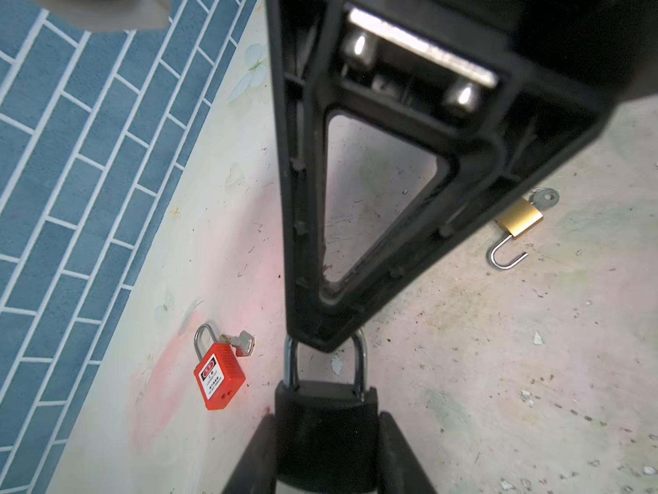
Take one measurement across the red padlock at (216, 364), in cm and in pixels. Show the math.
Physical span ≈ 4.7 cm
Opposite edges: (193, 373), (235, 357)
Apparent span = √((235 − 193)² + (373 − 357)²) = 45 px
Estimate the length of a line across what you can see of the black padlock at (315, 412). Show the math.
Physical span ≈ 3.1 cm
Opposite edges: (275, 414), (377, 411)
Apparent span = √((377 − 275)² + (414 − 411)²) = 102 px
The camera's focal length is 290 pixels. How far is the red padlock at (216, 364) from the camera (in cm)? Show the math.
Distance from the camera = focal length × physical span ÷ apparent span = 290 × 4.7 ÷ 45 = 30.3 cm
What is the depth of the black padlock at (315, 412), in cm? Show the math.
Distance from the camera = focal length × physical span ÷ apparent span = 290 × 3.1 ÷ 102 = 8.8 cm
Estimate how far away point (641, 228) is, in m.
0.161
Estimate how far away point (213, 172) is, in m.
0.444
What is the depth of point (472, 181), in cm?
6.3
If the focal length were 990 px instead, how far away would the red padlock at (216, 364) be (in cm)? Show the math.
Distance from the camera = focal length × physical span ÷ apparent span = 990 × 4.7 ÷ 45 = 103.4 cm
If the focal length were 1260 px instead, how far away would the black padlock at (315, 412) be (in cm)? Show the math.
Distance from the camera = focal length × physical span ÷ apparent span = 1260 × 3.1 ÷ 102 = 38.3 cm
